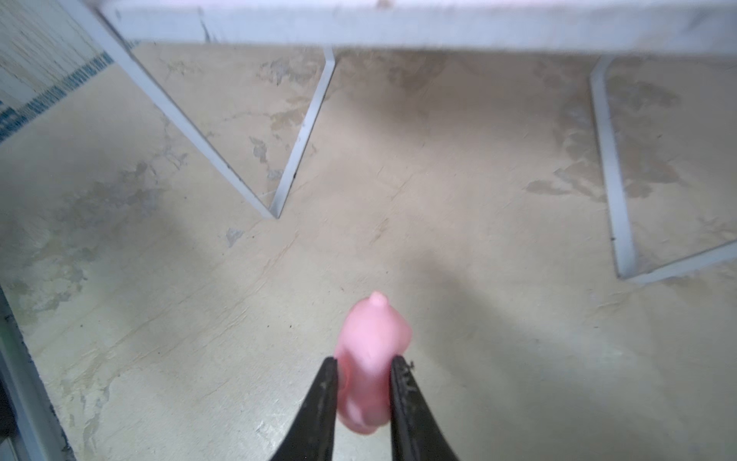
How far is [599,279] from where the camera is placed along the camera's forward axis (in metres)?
0.188

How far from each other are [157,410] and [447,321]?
22.2 cm

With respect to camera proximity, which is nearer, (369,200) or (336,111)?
(369,200)

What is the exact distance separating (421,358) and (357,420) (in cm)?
10.5

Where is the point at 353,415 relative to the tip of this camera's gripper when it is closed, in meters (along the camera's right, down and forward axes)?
(-0.003, 0.011, -0.005)

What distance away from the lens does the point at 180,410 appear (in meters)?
0.189

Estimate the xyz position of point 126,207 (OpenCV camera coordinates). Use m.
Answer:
(-0.249, -0.019, 0.272)

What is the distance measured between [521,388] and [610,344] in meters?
0.067

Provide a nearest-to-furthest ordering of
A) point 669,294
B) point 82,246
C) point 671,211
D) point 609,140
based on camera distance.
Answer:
point 669,294 → point 671,211 → point 609,140 → point 82,246

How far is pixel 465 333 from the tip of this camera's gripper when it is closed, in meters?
0.118

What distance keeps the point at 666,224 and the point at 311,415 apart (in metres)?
0.280

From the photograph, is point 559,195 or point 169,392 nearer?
point 169,392

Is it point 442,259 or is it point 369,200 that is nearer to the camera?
point 442,259

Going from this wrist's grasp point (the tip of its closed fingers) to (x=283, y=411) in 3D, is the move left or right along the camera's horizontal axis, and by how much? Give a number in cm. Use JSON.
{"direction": "left", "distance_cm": 5.5}

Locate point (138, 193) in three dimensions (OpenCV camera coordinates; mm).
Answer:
(-242, -34, 277)

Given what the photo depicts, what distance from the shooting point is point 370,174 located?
0.249 metres

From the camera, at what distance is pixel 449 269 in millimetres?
205

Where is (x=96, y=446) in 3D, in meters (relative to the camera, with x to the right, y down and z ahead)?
(-0.193, 0.148, 0.187)

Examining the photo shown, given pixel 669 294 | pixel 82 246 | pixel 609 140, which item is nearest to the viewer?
pixel 669 294

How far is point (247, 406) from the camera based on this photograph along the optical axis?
7.26 inches

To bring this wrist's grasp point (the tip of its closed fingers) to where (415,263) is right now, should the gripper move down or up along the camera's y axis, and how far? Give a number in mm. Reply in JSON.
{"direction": "up", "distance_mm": 23}

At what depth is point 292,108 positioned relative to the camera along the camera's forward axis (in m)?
0.298

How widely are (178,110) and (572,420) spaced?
27.9 cm

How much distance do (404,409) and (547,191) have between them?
0.727ft

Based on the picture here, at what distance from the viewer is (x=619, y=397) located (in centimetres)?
16.1

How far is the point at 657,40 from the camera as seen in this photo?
65 mm

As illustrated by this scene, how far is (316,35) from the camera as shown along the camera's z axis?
83 mm
